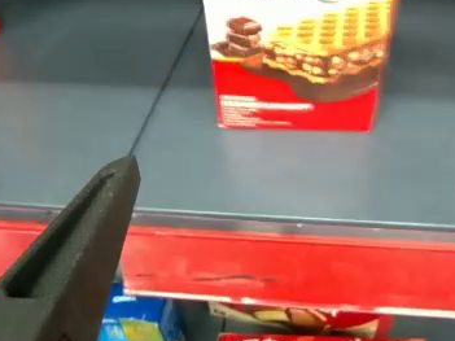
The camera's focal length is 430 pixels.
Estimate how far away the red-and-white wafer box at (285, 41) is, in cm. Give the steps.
Real size ≈ 9.3 cm
Edge pixels: (209, 41), (389, 41)
Size in the image = 389 - 209 = 180 px
Distance from the camera = focal length · real size / size in the image = 430 · 9.3 / 180 = 22.2 cm
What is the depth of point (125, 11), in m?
0.408
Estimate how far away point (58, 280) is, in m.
0.079
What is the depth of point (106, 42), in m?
0.363
